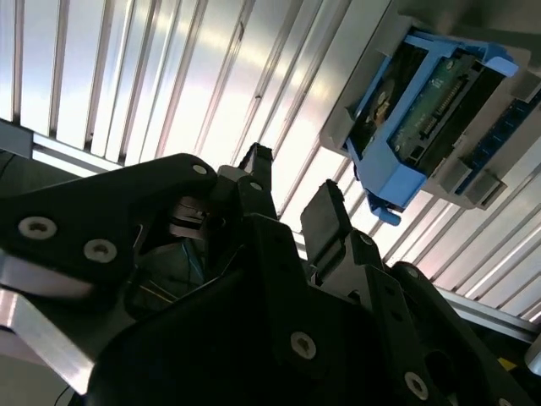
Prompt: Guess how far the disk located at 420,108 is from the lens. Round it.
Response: around 8 inches

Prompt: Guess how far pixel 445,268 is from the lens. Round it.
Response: around 18 inches

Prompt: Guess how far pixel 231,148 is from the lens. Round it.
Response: around 15 inches

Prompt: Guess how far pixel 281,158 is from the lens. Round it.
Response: around 15 inches

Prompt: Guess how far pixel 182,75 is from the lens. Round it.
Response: around 13 inches

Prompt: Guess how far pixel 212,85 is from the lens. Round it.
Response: around 14 inches

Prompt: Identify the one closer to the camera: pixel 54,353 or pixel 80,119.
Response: pixel 54,353

